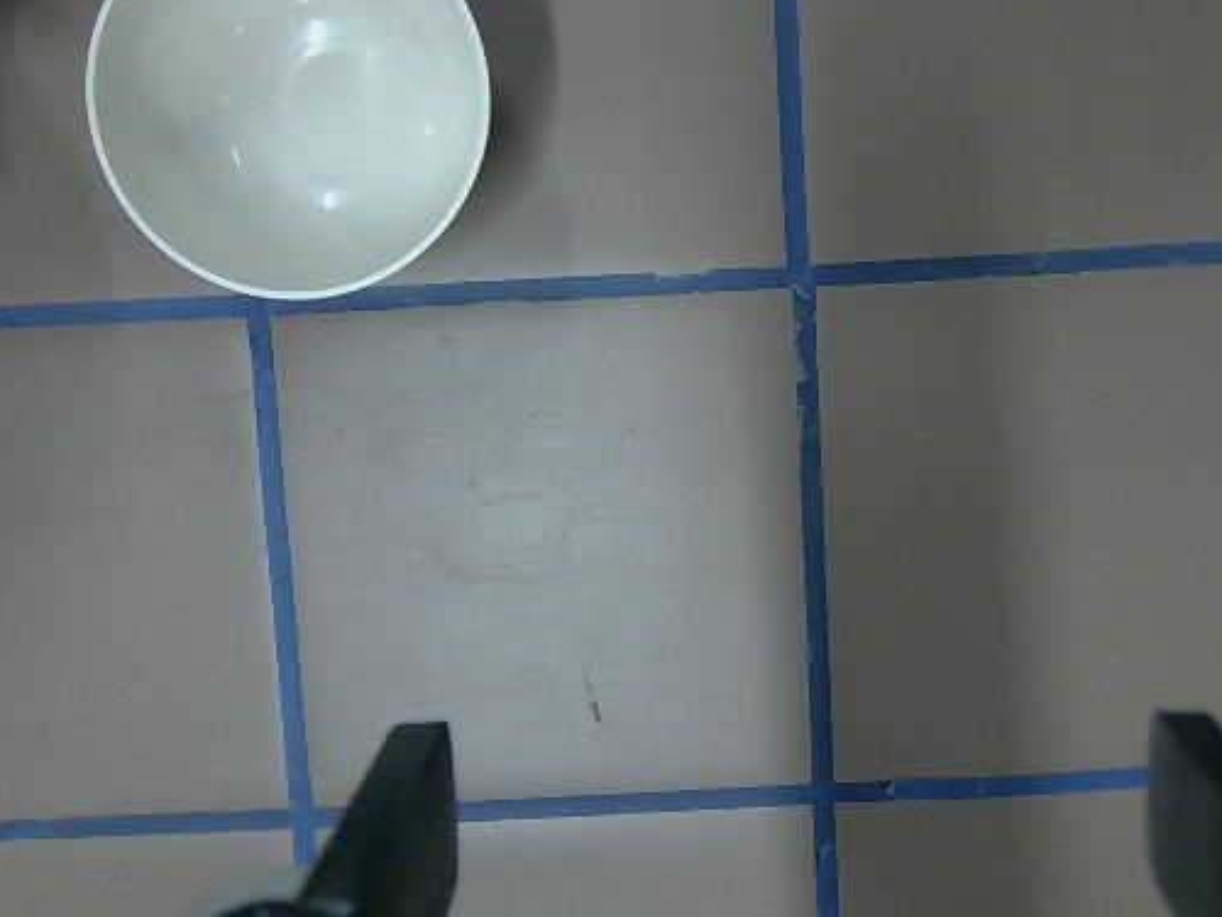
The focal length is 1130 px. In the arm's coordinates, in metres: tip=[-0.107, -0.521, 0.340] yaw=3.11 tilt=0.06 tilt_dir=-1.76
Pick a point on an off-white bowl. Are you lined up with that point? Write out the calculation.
Off-white bowl: pixel (292, 89)
Spot straight below the gripper: (733, 420)
Error right in the image ≈ -0.187 m
Error up in the image ≈ 0.148 m
Image right, in the arm's axes = (cos(yaw), sin(yaw)) = (cos(3.11), sin(3.11)) = (-1.000, 0.032)
Image up, in the arm's axes = (-sin(yaw), cos(yaw)) = (-0.032, -1.000)
Move = error right × image right + error up × image up = -0.187 × (-1.000, 0.032) + 0.148 × (-0.032, -1.000) = (0.182, -0.154) m
New position = tip + move = (-0.107, -0.521) + (0.182, -0.154) = (0.075, -0.675) m
Length of the move = √(0.182² + (-0.154)²) = 0.238 m
Lined up (within 0.02 m)? 0.238 ≥ 0.02, so no
